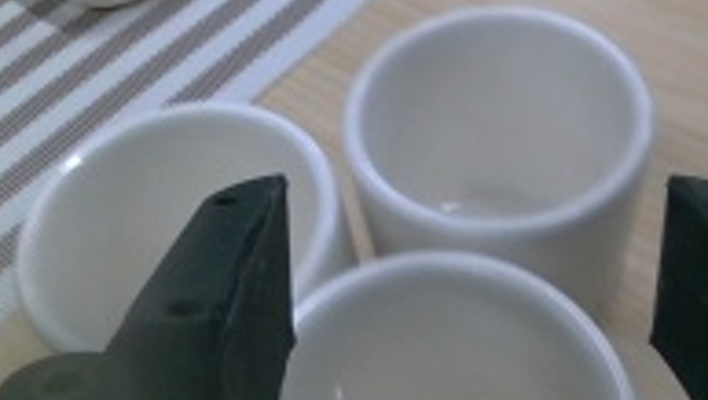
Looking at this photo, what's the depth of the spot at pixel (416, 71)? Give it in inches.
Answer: 7.1
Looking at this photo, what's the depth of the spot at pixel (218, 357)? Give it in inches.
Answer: 2.8
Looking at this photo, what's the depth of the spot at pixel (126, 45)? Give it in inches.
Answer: 11.8
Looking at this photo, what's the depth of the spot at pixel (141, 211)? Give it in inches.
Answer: 7.2
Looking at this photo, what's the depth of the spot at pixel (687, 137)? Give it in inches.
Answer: 9.2
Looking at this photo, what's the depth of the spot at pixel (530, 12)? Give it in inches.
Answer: 6.9
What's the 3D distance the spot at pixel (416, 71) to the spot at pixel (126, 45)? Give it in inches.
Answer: 6.2
